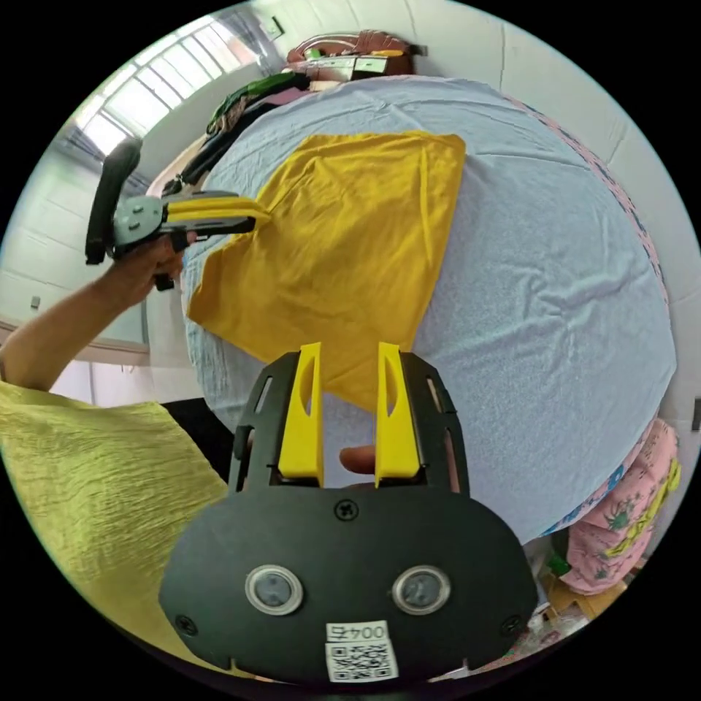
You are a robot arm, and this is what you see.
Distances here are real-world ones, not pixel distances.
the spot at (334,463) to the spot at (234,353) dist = 20cm
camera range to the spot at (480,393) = 20cm
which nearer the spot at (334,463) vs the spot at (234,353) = the spot at (334,463)
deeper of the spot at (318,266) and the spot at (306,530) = the spot at (318,266)
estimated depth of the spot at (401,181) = 22cm
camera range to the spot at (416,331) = 22cm
